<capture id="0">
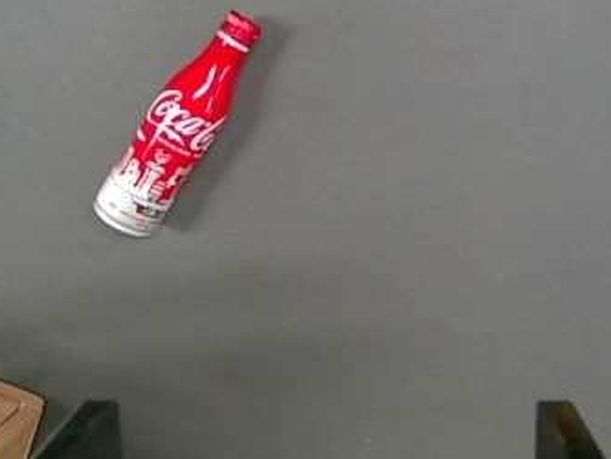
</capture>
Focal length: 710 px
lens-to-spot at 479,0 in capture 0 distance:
53 cm
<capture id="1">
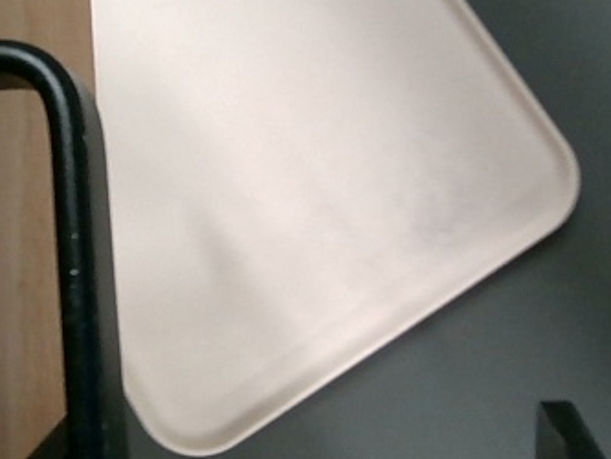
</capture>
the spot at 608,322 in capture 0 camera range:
58 cm
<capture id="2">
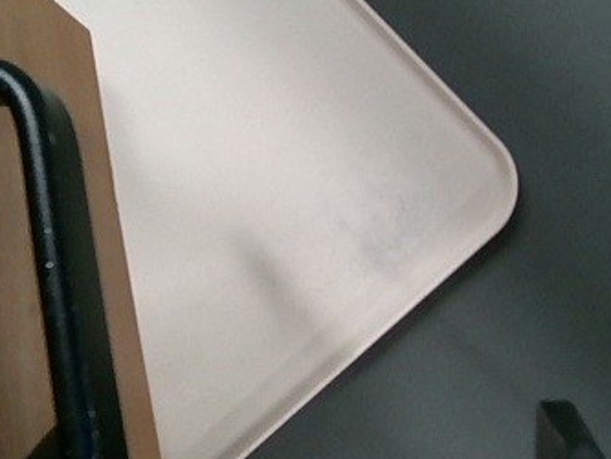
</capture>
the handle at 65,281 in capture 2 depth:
13 cm
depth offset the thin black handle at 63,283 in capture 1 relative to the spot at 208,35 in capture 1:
-28 cm
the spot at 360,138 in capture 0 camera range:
57 cm
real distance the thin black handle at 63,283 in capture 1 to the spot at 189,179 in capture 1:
28 cm
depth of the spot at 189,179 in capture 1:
41 cm
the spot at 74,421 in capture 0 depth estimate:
14 cm
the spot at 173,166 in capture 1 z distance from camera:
41 cm
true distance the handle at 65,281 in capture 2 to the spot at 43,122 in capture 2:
3 cm
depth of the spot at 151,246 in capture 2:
42 cm
